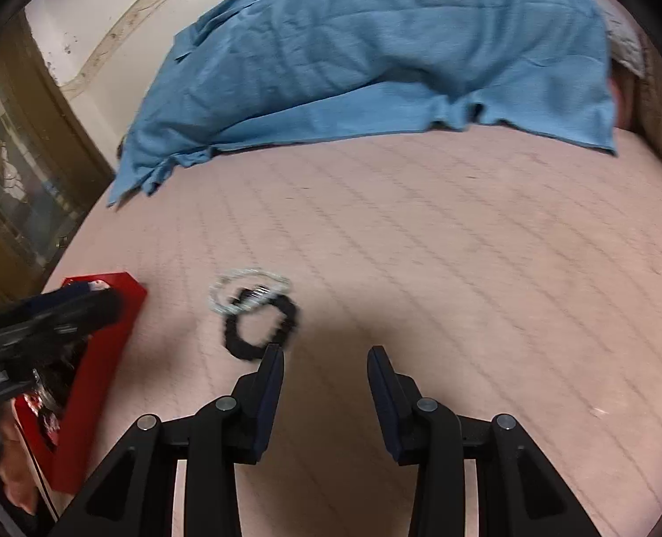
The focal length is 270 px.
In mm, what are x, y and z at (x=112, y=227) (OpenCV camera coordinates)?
(-430, -89, 403)

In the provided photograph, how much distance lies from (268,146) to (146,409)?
0.360 metres

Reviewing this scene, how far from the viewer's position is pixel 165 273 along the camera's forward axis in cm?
24.2

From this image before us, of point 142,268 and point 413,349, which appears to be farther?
point 142,268

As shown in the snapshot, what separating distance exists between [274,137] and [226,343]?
0.310 m

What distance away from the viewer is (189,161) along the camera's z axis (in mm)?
442

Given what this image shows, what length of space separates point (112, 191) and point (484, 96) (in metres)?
0.720

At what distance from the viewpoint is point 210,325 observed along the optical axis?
7.24 inches

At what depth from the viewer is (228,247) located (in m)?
0.234

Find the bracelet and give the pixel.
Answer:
[246, 288]

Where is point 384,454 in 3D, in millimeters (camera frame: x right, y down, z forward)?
(26, 88, 105)

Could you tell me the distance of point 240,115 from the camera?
1.232 feet

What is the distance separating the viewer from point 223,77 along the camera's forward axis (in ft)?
1.069

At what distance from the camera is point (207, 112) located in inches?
14.52

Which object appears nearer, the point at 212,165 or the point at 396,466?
the point at 396,466

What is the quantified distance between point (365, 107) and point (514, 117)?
0.196 meters

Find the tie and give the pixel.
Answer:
(258, 325)

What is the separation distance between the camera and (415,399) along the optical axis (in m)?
0.074

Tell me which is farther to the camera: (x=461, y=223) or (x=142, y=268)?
(x=142, y=268)

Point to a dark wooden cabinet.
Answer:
(23,163)
